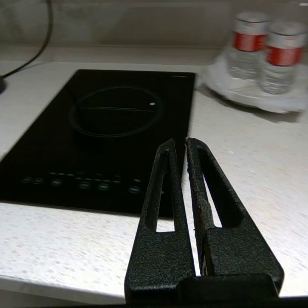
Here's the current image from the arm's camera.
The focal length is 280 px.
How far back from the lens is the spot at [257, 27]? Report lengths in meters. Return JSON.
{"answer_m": 0.527}
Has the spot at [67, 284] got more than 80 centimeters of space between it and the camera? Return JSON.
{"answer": false}
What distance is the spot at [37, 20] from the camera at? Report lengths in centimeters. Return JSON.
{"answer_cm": 73.5}
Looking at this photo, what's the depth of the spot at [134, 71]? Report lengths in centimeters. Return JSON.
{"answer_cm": 70.1}
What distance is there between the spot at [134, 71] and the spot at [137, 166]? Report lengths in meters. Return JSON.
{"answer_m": 0.340}
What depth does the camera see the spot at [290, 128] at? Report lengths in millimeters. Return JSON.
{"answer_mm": 512}
